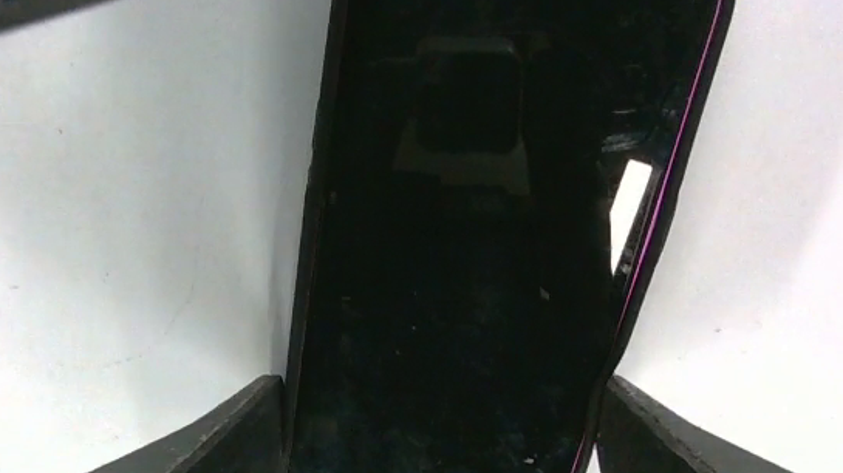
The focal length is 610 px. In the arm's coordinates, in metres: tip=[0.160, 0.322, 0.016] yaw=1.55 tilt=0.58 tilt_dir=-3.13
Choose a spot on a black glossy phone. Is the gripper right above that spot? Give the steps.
Black glossy phone: at (480, 258)
Going straight down, the gripper lands at: (443, 392)
Gap right in the image ≈ 0.008 m
Gap up in the image ≈ 0.034 m
Image right, in the arm's axes = (cos(yaw), sin(yaw)) = (cos(1.55), sin(1.55)) = (0.021, 1.000)
Image up, in the arm's axes = (-sin(yaw), cos(yaw)) = (-1.000, 0.021)
Move = gap right × image right + gap up × image up = 0.008 × (0.021, 1.000) + 0.034 × (-1.000, 0.021) = (-0.034, 0.009) m
New position = tip + move = (0.160, 0.322) + (-0.034, 0.009) = (0.126, 0.331) m
Length of the move = √((-0.034)² + 0.009²) = 0.035 m
Lined up (within 0.02 m)? 0.035 ≥ 0.02, so no
